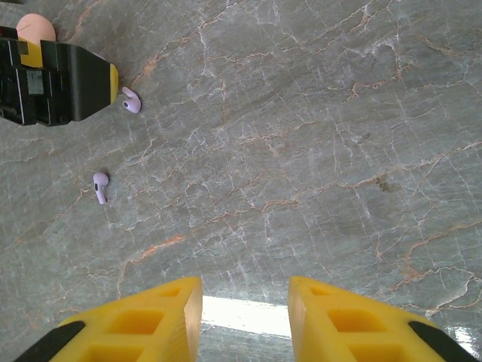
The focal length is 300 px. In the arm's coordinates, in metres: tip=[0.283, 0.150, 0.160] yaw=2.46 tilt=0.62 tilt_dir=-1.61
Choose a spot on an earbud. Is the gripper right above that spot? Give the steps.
Earbud: at (101, 187)
Where the gripper would land: (319, 228)
Gap right in the picture: about -0.213 m
Gap up in the picture: about 0.033 m
Picture right, in the arm's axes = (cos(yaw), sin(yaw)) = (cos(2.46), sin(2.46)) = (-0.777, 0.630)
Picture up, in the arm's axes = (-sin(yaw), cos(yaw)) = (-0.630, -0.777)
Move = gap right * picture right + gap up * picture up = -0.213 * (-0.777, 0.630) + 0.033 * (-0.630, -0.777) = (0.145, -0.160) m
New position = tip + move = (0.283, 0.150) + (0.145, -0.160) = (0.428, -0.010) m
Length of the move = sqrt(0.145^2 + (-0.160)^2) = 0.216 m
Lined up (within 0.02 m)? 0.216 >= 0.02, so no
